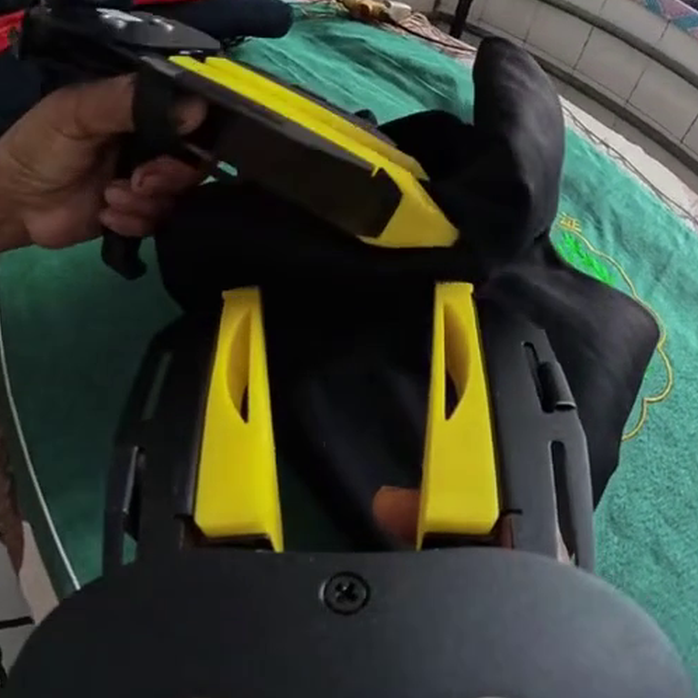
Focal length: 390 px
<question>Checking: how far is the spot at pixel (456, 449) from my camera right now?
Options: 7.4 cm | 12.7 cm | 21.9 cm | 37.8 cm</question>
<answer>7.4 cm</answer>
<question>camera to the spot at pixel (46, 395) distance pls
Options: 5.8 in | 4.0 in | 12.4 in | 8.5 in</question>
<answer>8.5 in</answer>
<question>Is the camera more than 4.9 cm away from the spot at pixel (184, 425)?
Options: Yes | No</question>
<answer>Yes</answer>
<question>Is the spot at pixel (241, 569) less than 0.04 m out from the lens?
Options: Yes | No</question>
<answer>No</answer>
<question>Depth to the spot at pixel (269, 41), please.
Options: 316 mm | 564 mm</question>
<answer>564 mm</answer>
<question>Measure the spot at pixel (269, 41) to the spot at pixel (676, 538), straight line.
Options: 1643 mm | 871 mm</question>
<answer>871 mm</answer>
